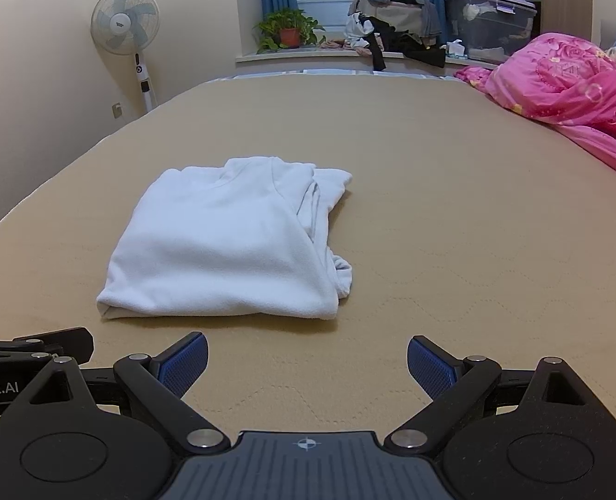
Okay, point (542, 194) versus the pink quilt: which one's closer to the camera? Answer in a sentence. If it isn't there, say "can't see it". -> That would be point (542, 194).
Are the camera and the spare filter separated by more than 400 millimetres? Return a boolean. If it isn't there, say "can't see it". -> can't see it
